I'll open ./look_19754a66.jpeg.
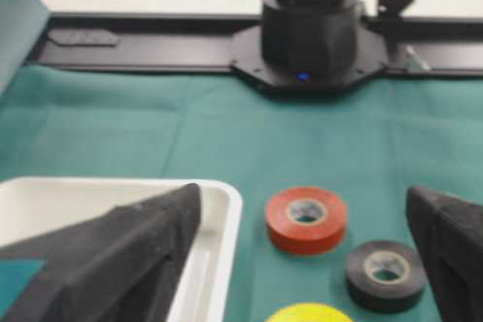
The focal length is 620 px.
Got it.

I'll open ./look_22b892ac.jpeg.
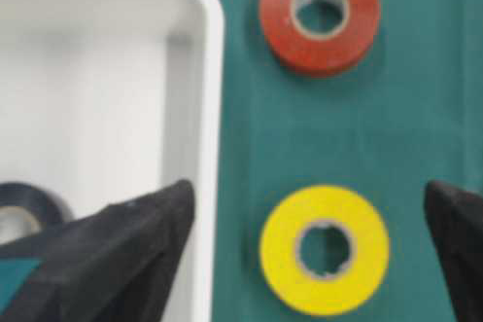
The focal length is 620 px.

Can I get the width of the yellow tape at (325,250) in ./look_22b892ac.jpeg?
7.6 centimeters wide.
